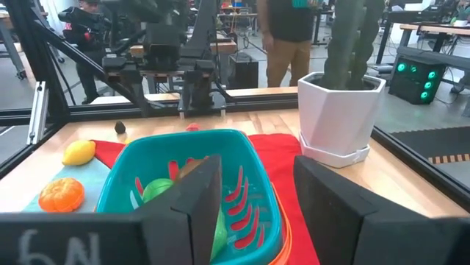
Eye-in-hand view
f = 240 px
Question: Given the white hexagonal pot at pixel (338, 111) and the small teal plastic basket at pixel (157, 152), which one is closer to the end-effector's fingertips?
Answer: small teal plastic basket

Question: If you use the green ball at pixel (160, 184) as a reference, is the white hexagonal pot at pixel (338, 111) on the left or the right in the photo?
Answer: right

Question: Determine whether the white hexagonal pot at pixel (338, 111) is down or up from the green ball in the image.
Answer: up

